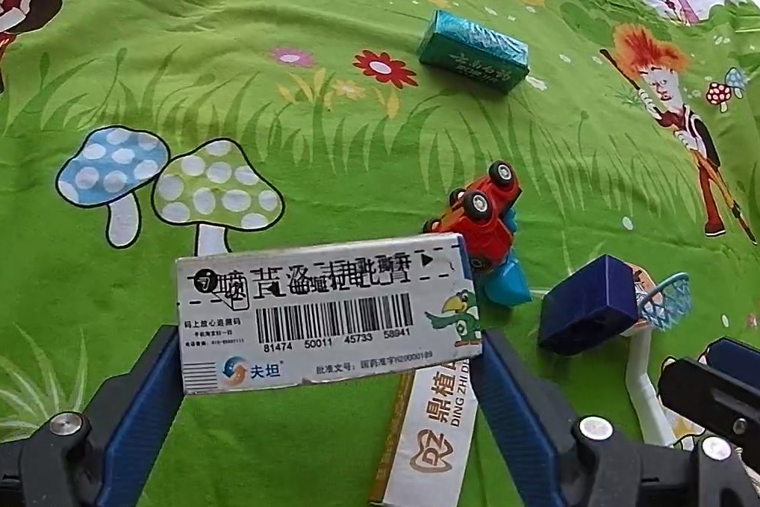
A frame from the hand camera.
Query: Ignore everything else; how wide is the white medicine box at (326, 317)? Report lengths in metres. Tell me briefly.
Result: Looks like 0.033 meters.
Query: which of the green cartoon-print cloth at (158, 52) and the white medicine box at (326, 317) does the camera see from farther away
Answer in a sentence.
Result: It's the green cartoon-print cloth.
